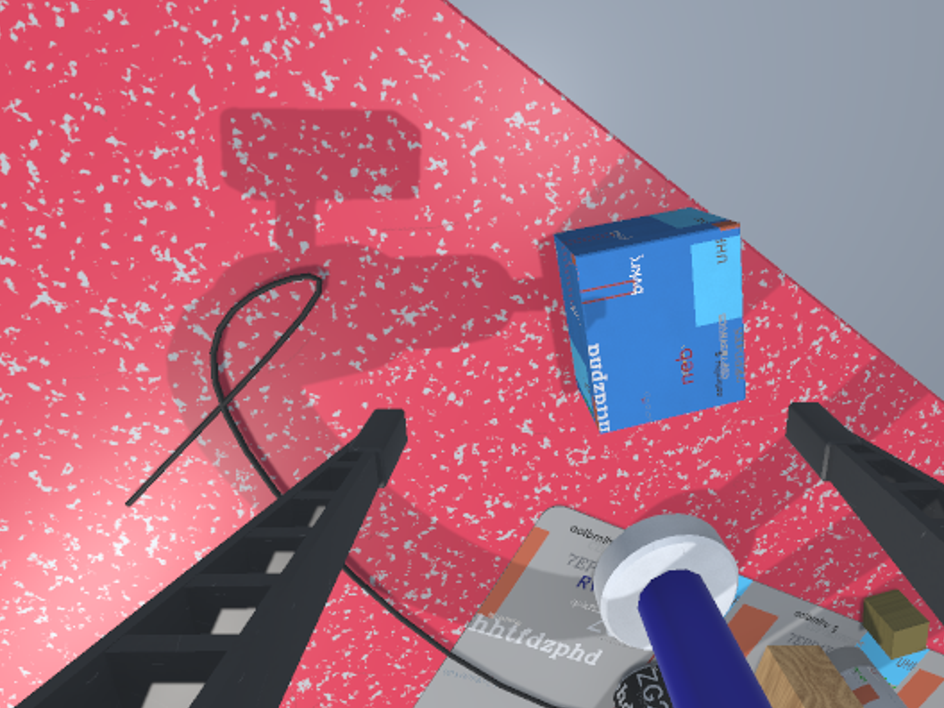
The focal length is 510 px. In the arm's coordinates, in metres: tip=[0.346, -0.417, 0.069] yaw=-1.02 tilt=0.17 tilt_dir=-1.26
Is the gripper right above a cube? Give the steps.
Cube: pixel (807, 687)
Where the gripper would land: (518, 261)
Offset right in the image ~ 0.182 m
Offset up in the image ~ -0.300 m
Image right, in the arm's axes = (cos(yaw), sin(yaw)) = (cos(-1.02), sin(-1.02)) = (0.523, -0.852)
Image up, in the arm's axes = (-sin(yaw), cos(yaw)) = (0.852, 0.523)
Move = offset right * image right + offset up * image up = 0.182 * (0.523, -0.852) + (-0.300) * (0.852, 0.523) = (-0.160, -0.312) m
Goal = tip + move = (0.346, -0.417) + (-0.160, -0.312) = (0.186, -0.729) m
Length of the move = sqrt((-0.160)**2 + (-0.312)**2) = 0.351 m
Lined up (within 0.02 m)? 0.351 >= 0.02, so no
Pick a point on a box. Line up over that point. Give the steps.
Box: pixel (655, 315)
Where the gripper would land: (518, 261)
Offset right in the image ~ 0.054 m
Offset up in the image ~ -0.014 m
Image right, in the arm's axes = (cos(yaw), sin(yaw)) = (cos(-1.02), sin(-1.02)) = (0.523, -0.852)
Image up, in the arm's axes = (-sin(yaw), cos(yaw)) = (0.852, 0.523)
Move = offset right * image right + offset up * image up = 0.054 * (0.523, -0.852) + (-0.014) * (0.852, 0.523) = (0.016, -0.053) m
Goal = tip + move = (0.346, -0.417) + (0.016, -0.053) = (0.362, -0.470) m
Length of the move = sqrt(0.016**2 + (-0.053)**2) = 0.055 m
Already lined up (within 0.02 m)? 0.055 >= 0.02, so no
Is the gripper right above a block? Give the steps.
Block: pixel (894, 624)
Where the gripper would land: (518, 261)
Offset right in the image ~ 0.249 m
Offset up in the image ~ -0.268 m
Image right, in the arm's axes = (cos(yaw), sin(yaw)) = (cos(-1.02), sin(-1.02)) = (0.523, -0.852)
Image up, in the arm's axes = (-sin(yaw), cos(yaw)) = (0.852, 0.523)
Move = offset right * image right + offset up * image up = 0.249 * (0.523, -0.852) + (-0.268) * (0.852, 0.523) = (-0.098, -0.352) m
Goal = tip + move = (0.346, -0.417) + (-0.098, -0.352) = (0.248, -0.769) m
Length of the move = sqrt((-0.098)**2 + (-0.352)**2) = 0.365 m
Lined up (within 0.02 m)? 0.365 >= 0.02, so no
